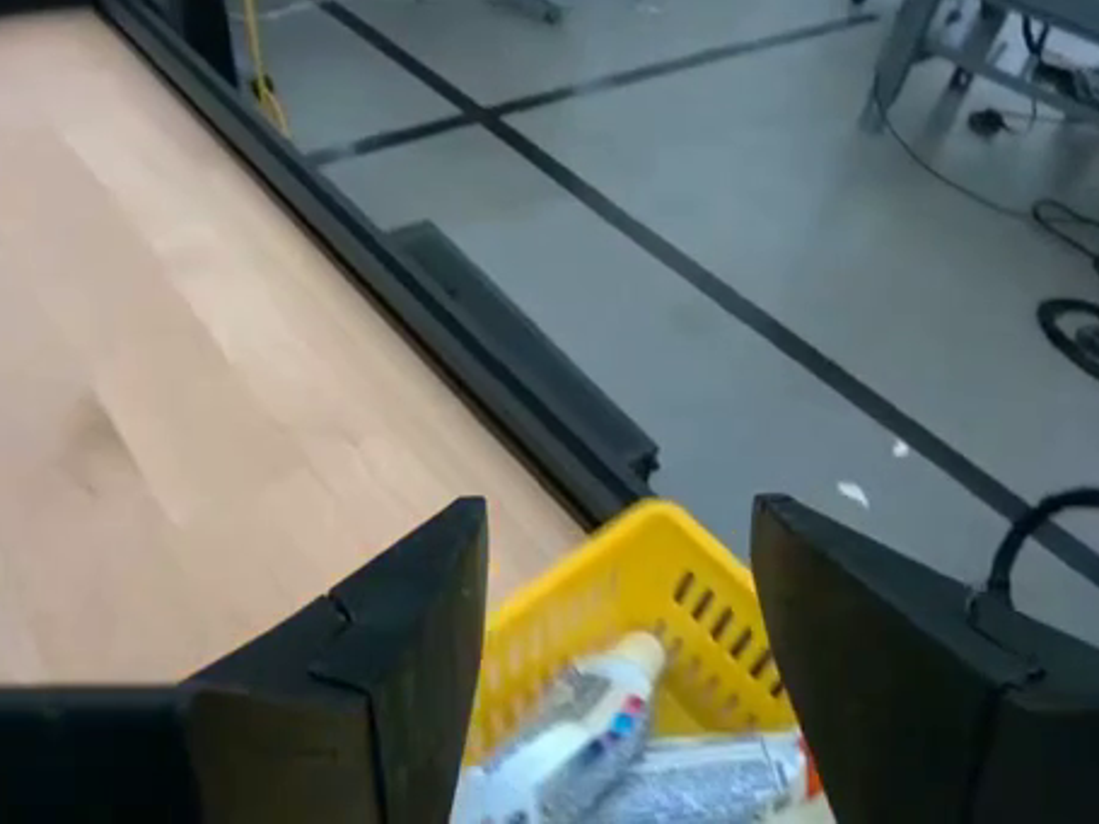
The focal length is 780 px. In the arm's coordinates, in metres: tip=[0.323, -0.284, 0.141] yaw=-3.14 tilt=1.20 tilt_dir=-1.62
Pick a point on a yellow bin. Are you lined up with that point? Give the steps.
Yellow bin: at (672, 602)
Going straight down, the gripper lands at: (542, 784)
Offset right in the picture ≈ 0.037 m
Offset up in the picture ≈ 0.053 m
Picture right, in the arm's axes = (cos(yaw), sin(yaw)) = (cos(-3.14), sin(-3.14)) = (-1.000, -0.002)
Picture up, in the arm's axes = (-sin(yaw), cos(yaw)) = (0.002, -1.000)
Move = offset right · picture right + offset up · picture up = 0.037 · (-1.000, -0.002) + 0.053 · (0.002, -1.000) = (-0.037, -0.053) m
Goal = tip + move = (0.323, -0.284) + (-0.037, -0.053) = (0.286, -0.337) m
Length of the move = √((-0.037)² + (-0.053)²) = 0.065 m
Lined up (within 0.02 m)? 0.065 ≥ 0.02, so no
